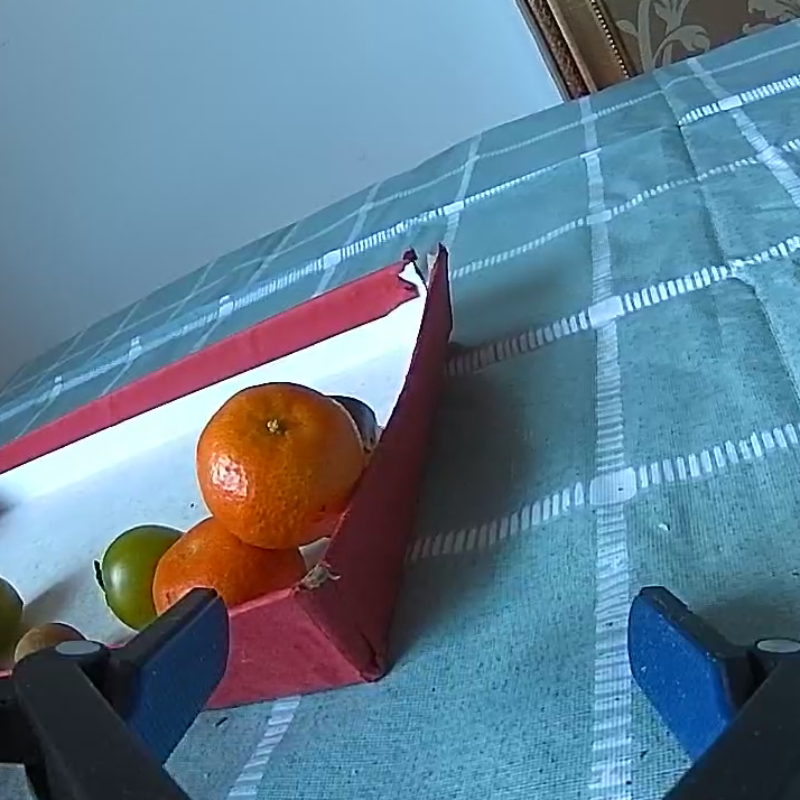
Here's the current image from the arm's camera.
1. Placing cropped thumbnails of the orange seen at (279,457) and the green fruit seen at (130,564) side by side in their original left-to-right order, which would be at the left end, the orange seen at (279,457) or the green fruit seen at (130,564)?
the green fruit
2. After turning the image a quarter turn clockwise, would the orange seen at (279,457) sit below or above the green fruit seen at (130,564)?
below
